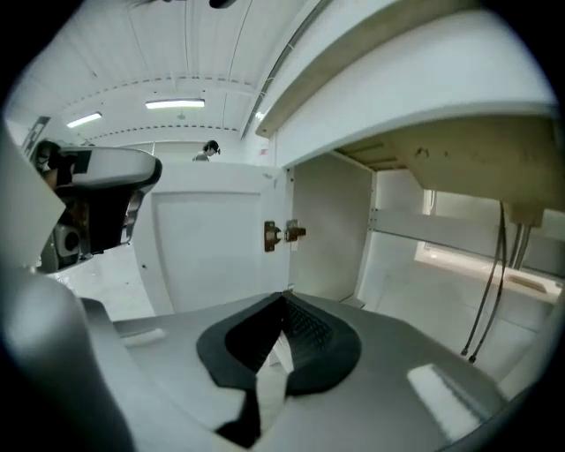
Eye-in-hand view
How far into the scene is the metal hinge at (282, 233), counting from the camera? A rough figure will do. Roughly 27 cm from the viewpoint.
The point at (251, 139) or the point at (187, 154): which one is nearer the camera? Looks like the point at (251, 139).
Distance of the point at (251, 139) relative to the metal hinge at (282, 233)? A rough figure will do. Around 328 cm, point to point.
